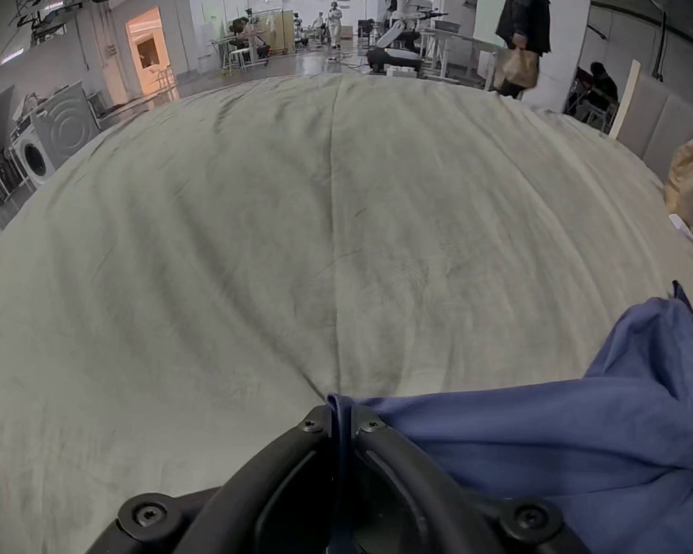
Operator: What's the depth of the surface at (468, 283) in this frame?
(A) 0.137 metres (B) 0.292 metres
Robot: (A) 0.137 metres
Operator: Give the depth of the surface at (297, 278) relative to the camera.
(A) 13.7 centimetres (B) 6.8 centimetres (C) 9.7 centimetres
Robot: (A) 13.7 centimetres
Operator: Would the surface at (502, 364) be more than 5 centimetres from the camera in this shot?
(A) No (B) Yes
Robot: (B) Yes
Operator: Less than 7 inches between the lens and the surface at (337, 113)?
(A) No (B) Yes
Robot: (A) No
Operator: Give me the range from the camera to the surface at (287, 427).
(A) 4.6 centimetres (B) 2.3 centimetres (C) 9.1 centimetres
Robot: (C) 9.1 centimetres
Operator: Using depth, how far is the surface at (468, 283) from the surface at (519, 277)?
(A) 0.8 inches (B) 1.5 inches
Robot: (B) 1.5 inches
